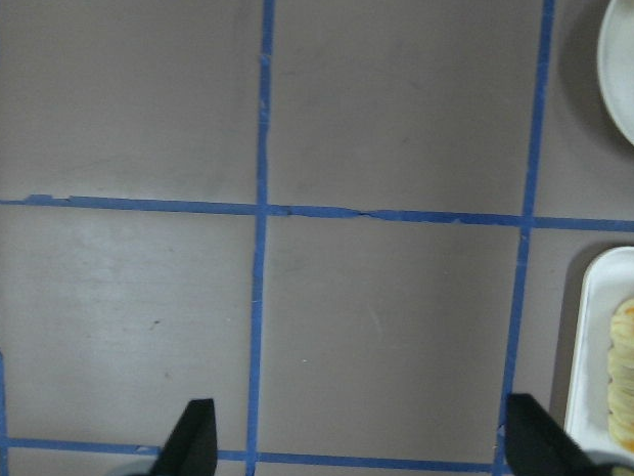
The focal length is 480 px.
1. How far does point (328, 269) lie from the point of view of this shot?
Point (328, 269) is at a depth of 0.439 meters.
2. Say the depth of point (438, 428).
From the lens, point (438, 428) is about 0.456 meters away.
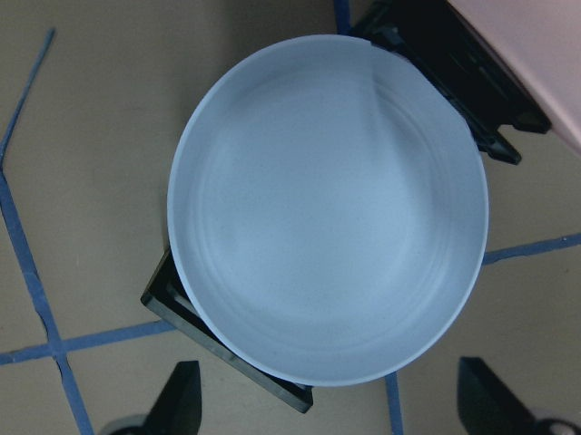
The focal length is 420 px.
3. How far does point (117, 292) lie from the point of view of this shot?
Point (117, 292) is at a depth of 0.298 meters.
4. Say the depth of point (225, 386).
From the lens, point (225, 386) is about 0.327 meters away.
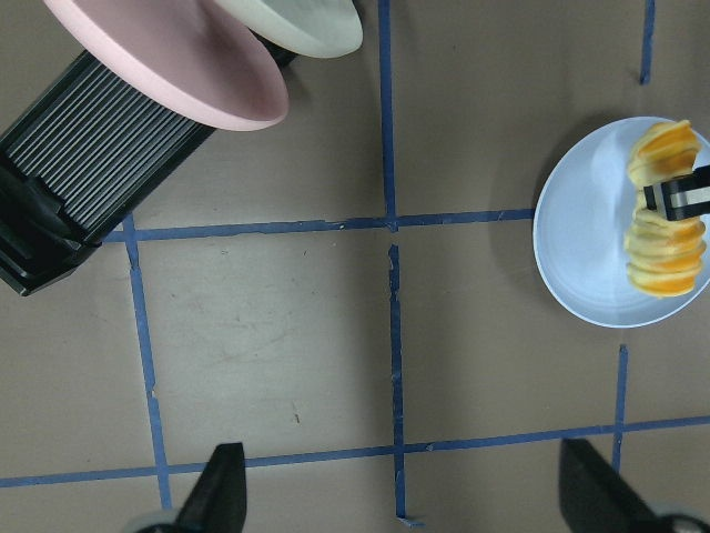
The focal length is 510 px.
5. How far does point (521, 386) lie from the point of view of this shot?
Point (521, 386) is at a depth of 0.539 meters.
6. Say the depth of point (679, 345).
From the lens, point (679, 345) is about 0.546 meters away.
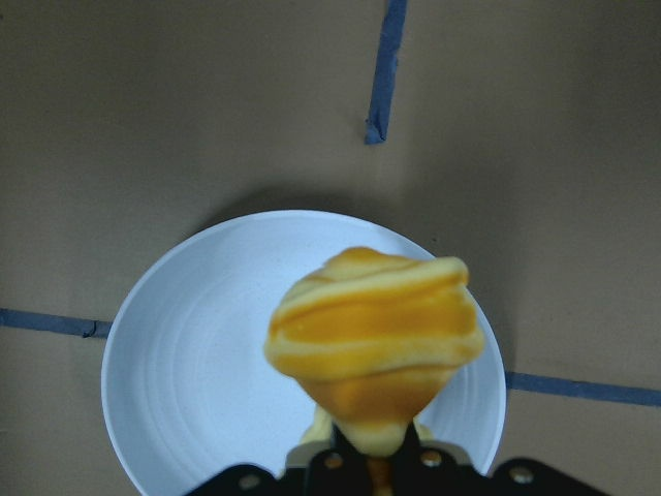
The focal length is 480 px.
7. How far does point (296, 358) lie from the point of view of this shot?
Point (296, 358) is at a depth of 0.125 meters.
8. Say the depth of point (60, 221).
From the lens, point (60, 221) is about 0.249 meters away.
